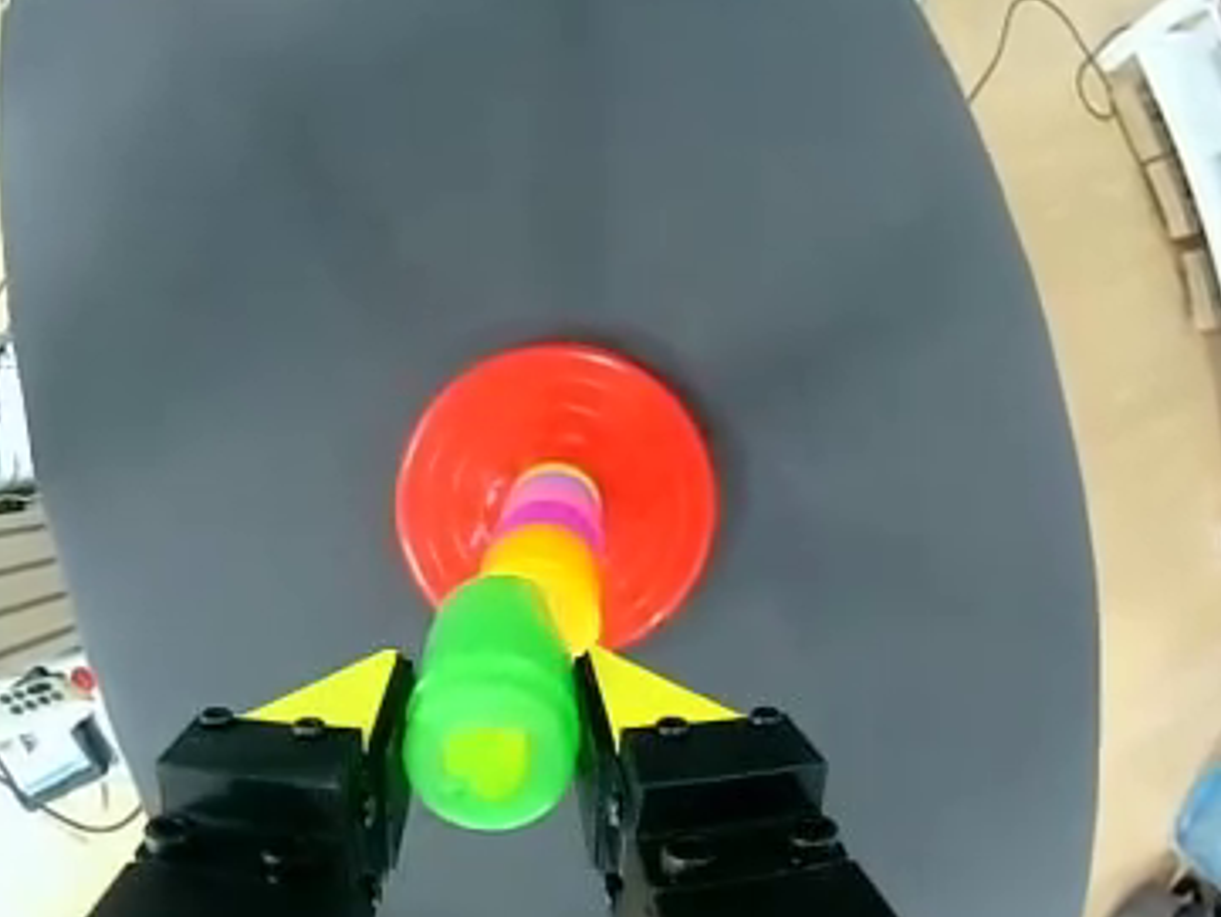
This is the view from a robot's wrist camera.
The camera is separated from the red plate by 36.8 cm.
